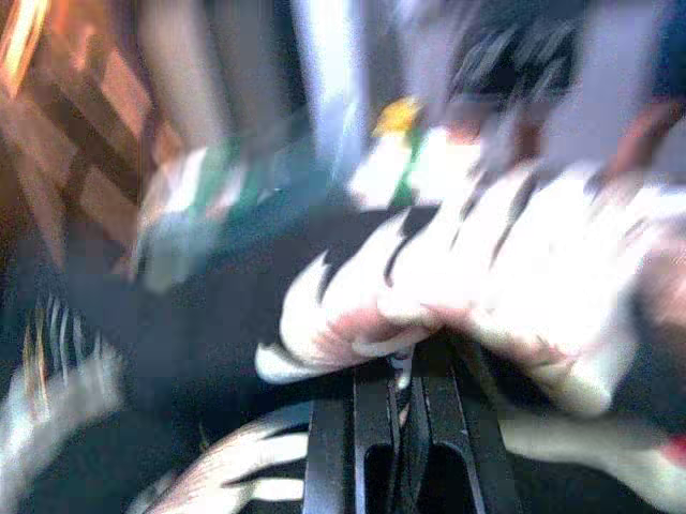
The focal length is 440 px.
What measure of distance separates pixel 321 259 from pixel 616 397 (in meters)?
0.059

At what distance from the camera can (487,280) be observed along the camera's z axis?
0.225 ft

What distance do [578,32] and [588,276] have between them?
3.536ft

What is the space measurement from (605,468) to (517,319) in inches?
1.88

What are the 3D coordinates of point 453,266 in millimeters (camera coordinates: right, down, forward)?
(18, 3, 71)

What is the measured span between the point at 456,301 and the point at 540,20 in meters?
1.048

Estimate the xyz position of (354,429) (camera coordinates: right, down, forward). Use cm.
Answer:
(0.2, 2.9, 7.0)

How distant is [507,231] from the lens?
74mm

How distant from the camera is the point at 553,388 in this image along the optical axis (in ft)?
0.246

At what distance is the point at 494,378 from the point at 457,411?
0.017 meters

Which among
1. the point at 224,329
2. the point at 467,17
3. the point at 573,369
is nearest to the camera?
the point at 573,369

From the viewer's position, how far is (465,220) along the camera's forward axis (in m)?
0.077

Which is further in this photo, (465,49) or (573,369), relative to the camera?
(465,49)

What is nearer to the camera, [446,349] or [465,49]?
[446,349]

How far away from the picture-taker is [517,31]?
921 mm

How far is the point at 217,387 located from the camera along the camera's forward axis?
0.093 m

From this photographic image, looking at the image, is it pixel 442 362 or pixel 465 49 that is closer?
pixel 442 362

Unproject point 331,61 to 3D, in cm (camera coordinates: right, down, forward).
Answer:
(-2.6, -38.6, 88.9)

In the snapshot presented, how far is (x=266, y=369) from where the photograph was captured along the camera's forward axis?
0.081 m

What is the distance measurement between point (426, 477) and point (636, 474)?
0.151 feet

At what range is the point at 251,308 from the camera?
0.305 feet

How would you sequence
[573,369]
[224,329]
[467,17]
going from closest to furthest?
1. [573,369]
2. [224,329]
3. [467,17]

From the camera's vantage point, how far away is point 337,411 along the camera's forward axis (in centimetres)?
7.2
